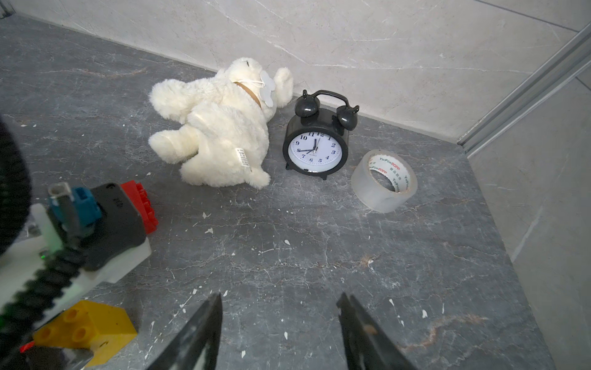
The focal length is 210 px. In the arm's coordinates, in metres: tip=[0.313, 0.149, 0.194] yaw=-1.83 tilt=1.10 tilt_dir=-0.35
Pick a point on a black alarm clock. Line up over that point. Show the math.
Black alarm clock: at (319, 127)
Going straight down, the gripper lands at: (258, 329)
Gap right in the picture ≈ 0.059 m
Gap up in the picture ≈ 0.213 m
Picture right, in the arm's axes = (cos(yaw), sin(yaw)) = (cos(-1.83), sin(-1.83)) = (-0.256, -0.967)
Picture up, in the arm's axes = (-sin(yaw), cos(yaw)) = (0.967, -0.256)
Move = gap right · picture right + gap up · picture up = 0.059 · (-0.256, -0.967) + 0.213 · (0.967, -0.256) = (0.191, -0.112) m
New position = tip + move = (0.313, 0.149) + (0.191, -0.112) = (0.504, 0.037) m
Length of the move = √(0.191² + (-0.112)²) = 0.221 m
Lined up before moving (within 0.02 m)? 0.221 ≥ 0.02, so no
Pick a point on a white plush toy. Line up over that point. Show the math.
White plush toy: at (224, 107)
Going straight down, the gripper lands at: (258, 329)
Gap right in the picture ≈ -0.065 m
Gap up in the picture ≈ 0.201 m
Picture right, in the arm's axes = (cos(yaw), sin(yaw)) = (cos(-1.83), sin(-1.83)) = (-0.256, -0.967)
Picture up, in the arm's axes = (-sin(yaw), cos(yaw)) = (0.967, -0.256)
Move = gap right · picture right + gap up · picture up = -0.065 · (-0.256, -0.967) + 0.201 · (0.967, -0.256) = (0.211, 0.011) m
New position = tip + move = (0.313, 0.149) + (0.211, 0.011) = (0.524, 0.160) m
Length of the move = √(0.211² + 0.011²) = 0.211 m
Lined up before moving (within 0.02 m)? 0.211 ≥ 0.02, so no
